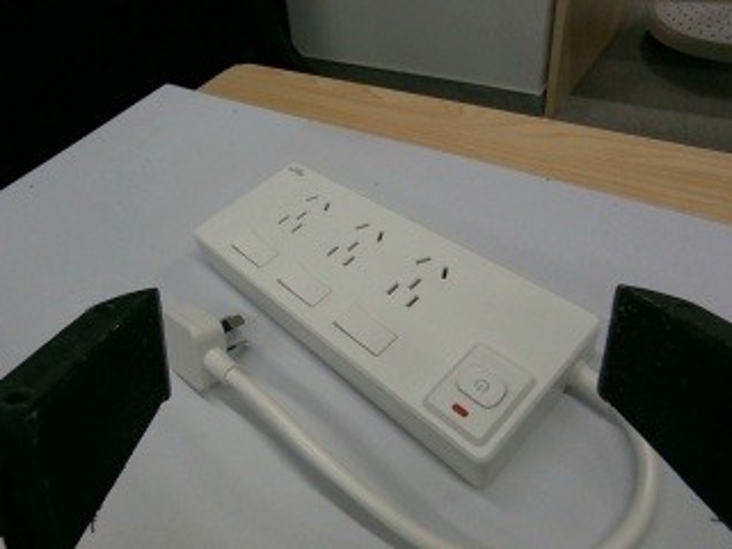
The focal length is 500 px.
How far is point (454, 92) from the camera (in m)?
1.466
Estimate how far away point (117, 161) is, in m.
0.434
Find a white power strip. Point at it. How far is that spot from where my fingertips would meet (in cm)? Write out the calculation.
Where the fingertips would meet: pixel (379, 303), depth ≈ 11.2 cm
White power strip: pixel (456, 344), depth ≈ 21.6 cm
Forward = object depth − fingertip depth = 21.6 − 11.2 = 10.4 cm
Right of the fingertips ≈ 4.2 cm
Down from the fingertips ≈ 2.4 cm
Distance = √(forward² + right² + down²) = √(10.4² + 4.2² + 2.4²) = 11.5 cm
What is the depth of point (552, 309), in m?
0.218
